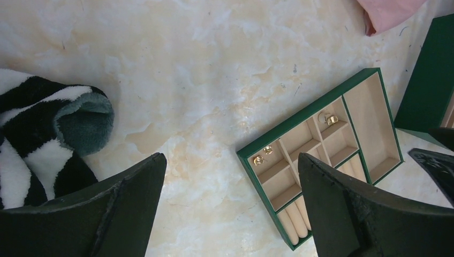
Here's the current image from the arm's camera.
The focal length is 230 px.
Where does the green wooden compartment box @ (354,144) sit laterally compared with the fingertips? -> 16.7 centimeters to the right or so.
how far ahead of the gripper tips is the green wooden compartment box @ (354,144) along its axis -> That'd be 10.3 centimeters.
